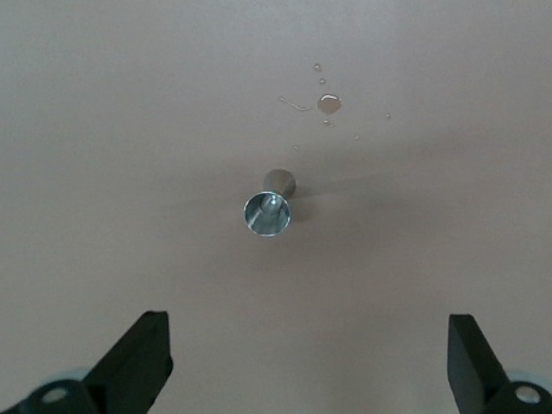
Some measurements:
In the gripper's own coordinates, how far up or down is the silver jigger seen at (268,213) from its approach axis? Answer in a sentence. It's 4.4 centimetres down in the gripper's frame.
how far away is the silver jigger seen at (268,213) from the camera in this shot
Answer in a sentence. It's roughly 50.5 centimetres from the lens.
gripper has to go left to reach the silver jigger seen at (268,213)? Yes
